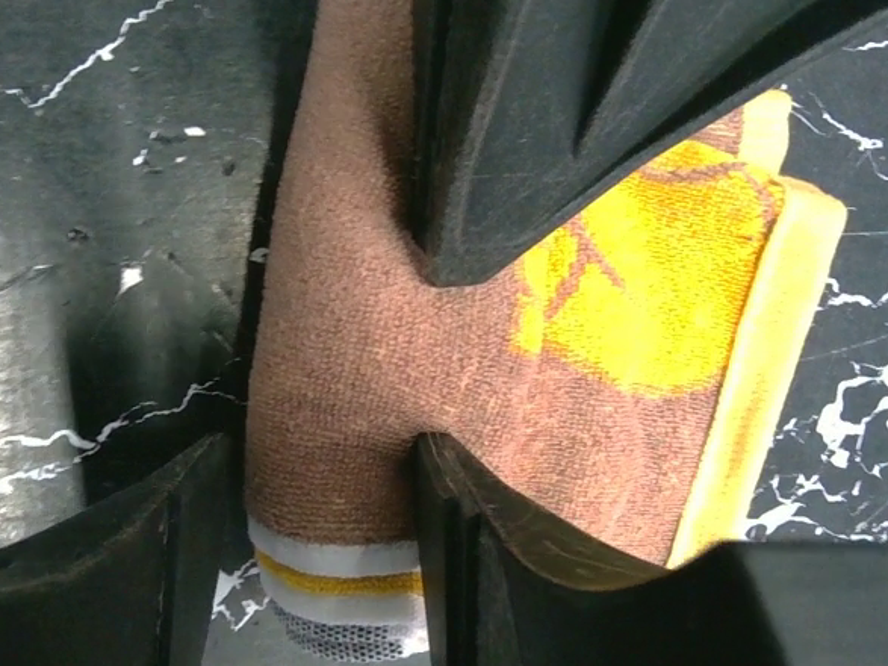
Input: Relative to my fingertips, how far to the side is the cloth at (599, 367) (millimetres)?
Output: Right 67 mm
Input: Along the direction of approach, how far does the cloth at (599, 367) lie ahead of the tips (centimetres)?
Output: Roughly 1.8 cm
